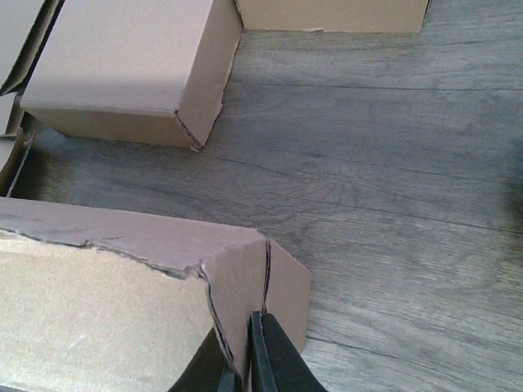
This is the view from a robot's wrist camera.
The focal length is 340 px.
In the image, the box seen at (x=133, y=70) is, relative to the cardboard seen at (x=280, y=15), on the left.
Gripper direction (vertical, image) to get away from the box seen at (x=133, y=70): down.
